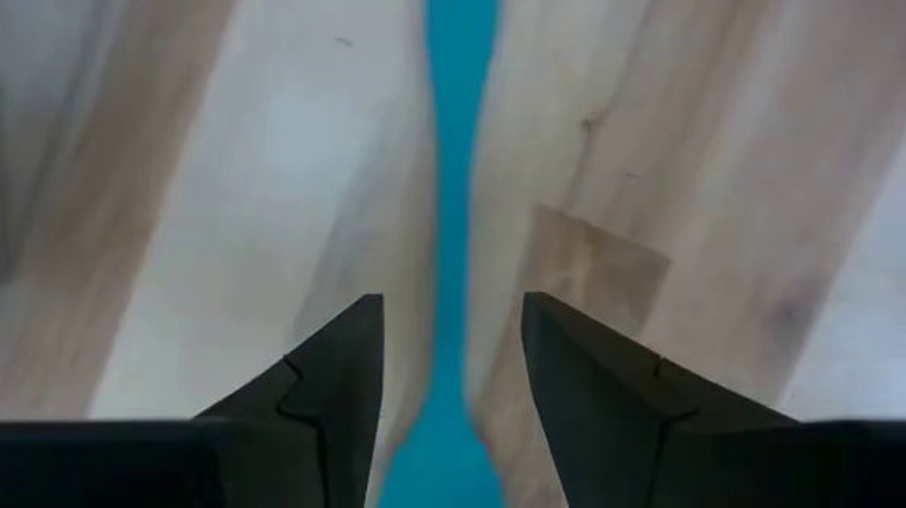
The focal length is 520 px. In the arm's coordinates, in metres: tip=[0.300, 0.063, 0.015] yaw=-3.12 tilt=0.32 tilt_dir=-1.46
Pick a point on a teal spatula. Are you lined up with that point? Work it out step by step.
Teal spatula: at (455, 223)
Spot straight below the gripper: (454, 296)
Gap right in the image ≈ 0.000 m
Gap up in the image ≈ 0.020 m
Image right, in the arm's axes = (cos(yaw), sin(yaw)) = (cos(-3.12), sin(-3.12)) = (-1.000, -0.022)
Image up, in the arm's axes = (-sin(yaw), cos(yaw)) = (0.022, -1.000)
Move = gap right × image right + gap up × image up = 0.000 × (-1.000, -0.022) + 0.020 × (0.022, -1.000) = (0.000, -0.020) m
Target = tip + move = (0.300, 0.063) + (0.000, -0.020) = (0.300, 0.043) m
Length of the move = √(0.000² + (-0.020)²) = 0.02000 m
Lined up (within 0.02 m)? 0.02000 ≥ 0.02, so no
